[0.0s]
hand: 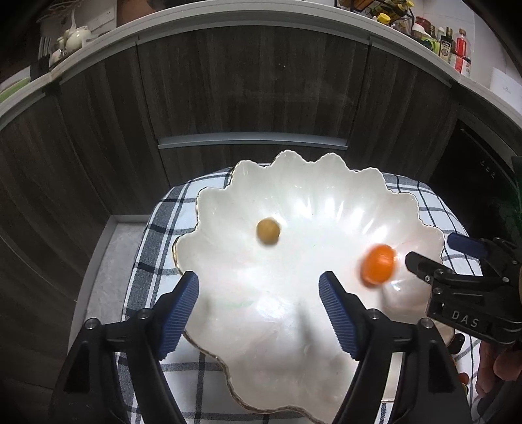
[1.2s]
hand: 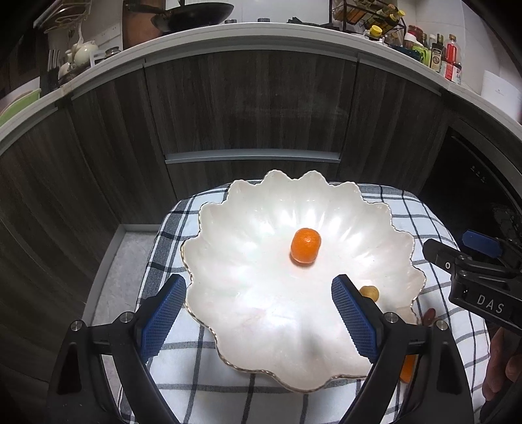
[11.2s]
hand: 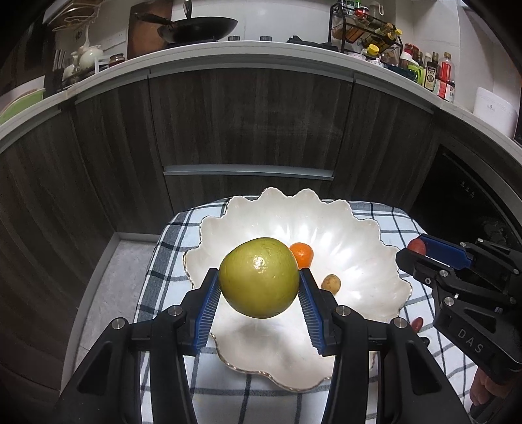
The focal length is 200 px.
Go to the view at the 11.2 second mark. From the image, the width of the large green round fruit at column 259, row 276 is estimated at 1.7 inches.
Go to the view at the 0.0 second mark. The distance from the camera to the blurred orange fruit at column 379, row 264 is 7.0 inches.
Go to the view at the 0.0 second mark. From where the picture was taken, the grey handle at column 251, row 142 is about 21.1 inches away.
